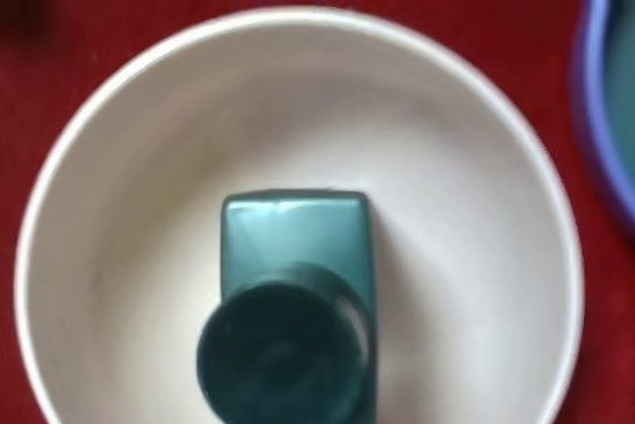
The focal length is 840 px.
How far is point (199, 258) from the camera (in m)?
0.283
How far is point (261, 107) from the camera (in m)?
0.253
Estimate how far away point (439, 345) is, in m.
0.285
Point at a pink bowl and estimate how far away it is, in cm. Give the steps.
Location: (514, 206)
Edges: (36, 185), (563, 396)
Size in pixels = sqrt((563 - 36)^2 + (396 - 185)^2) = 568 px
Actual size: about 15.0 cm
Distance = focal length * actual size / size in pixels = 840 * 15.0 / 568 = 22.2 cm
